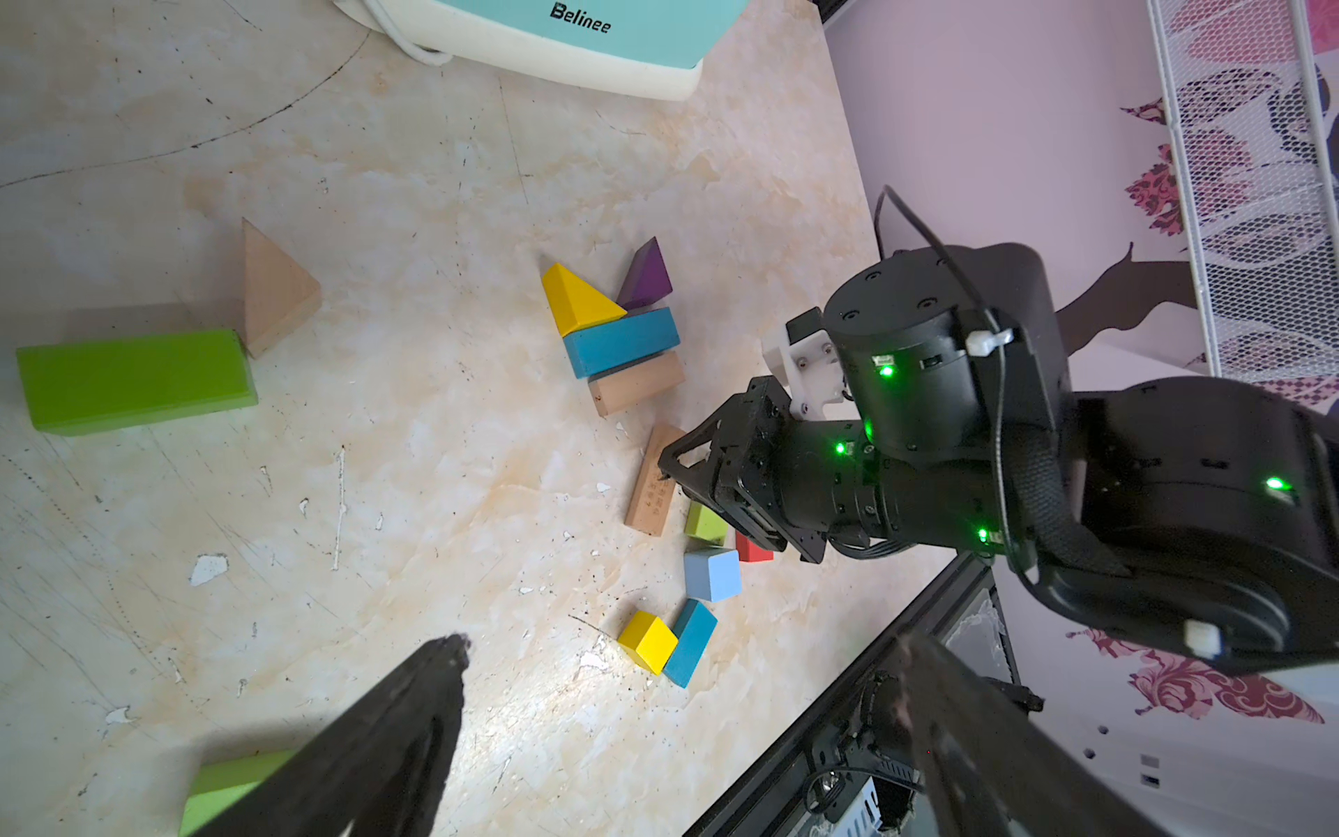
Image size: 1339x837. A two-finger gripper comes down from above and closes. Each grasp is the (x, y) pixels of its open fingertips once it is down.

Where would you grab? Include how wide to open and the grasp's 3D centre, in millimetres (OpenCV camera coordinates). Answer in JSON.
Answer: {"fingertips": [[622, 670], [656, 608]], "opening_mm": 43, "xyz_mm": [-23, 153, 322]}

